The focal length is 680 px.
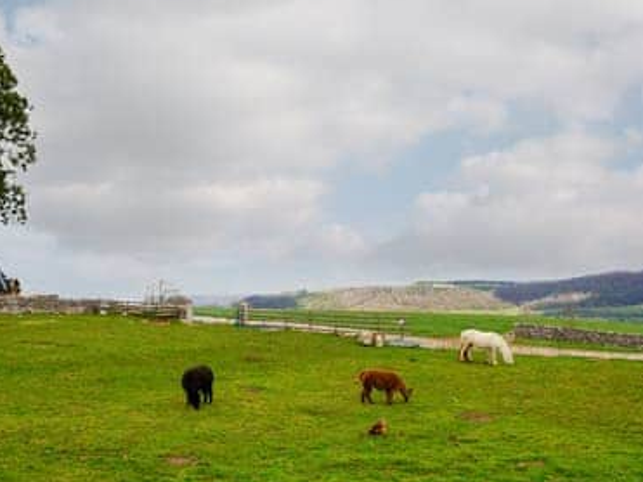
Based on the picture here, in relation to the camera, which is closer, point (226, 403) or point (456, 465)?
point (456, 465)

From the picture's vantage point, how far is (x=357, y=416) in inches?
736

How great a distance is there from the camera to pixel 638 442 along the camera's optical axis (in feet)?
56.9

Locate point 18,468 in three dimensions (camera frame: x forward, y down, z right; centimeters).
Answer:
(1262, 436, -579)

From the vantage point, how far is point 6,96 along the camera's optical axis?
46.8 meters

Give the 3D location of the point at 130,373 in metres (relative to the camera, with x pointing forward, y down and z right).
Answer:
(24.72, 4.90, -7.07)

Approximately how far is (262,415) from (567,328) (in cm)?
3913

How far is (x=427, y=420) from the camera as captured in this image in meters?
18.5

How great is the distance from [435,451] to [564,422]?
6058 mm

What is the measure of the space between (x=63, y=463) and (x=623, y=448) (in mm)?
12253

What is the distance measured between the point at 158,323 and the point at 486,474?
33160 mm

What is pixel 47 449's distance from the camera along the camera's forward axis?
46.2ft

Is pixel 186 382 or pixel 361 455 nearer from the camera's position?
pixel 361 455

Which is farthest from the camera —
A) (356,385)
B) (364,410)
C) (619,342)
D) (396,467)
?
(619,342)

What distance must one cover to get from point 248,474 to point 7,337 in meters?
23.3

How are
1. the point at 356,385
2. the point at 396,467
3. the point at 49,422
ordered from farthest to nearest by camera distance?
the point at 356,385 → the point at 49,422 → the point at 396,467

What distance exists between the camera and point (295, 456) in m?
14.2

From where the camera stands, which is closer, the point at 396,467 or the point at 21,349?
the point at 396,467

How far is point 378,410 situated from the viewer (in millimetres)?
19776

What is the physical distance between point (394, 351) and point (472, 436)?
18.9 m

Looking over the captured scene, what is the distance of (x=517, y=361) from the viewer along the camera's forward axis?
109 feet

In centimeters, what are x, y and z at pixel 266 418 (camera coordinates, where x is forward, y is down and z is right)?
(1799, 463, -150)

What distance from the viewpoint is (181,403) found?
19.8m
